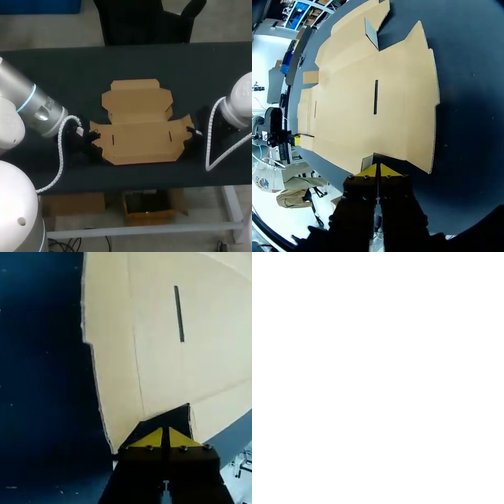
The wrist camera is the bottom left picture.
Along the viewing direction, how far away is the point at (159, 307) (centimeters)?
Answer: 10.8 cm.
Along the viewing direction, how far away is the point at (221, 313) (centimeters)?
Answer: 14.0 cm.
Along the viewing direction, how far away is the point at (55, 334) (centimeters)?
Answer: 8.2 cm.
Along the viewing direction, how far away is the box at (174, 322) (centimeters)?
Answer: 11.4 cm.
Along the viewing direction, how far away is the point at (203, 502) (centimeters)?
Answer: 5.0 cm.
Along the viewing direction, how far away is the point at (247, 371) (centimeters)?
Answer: 16.9 cm.
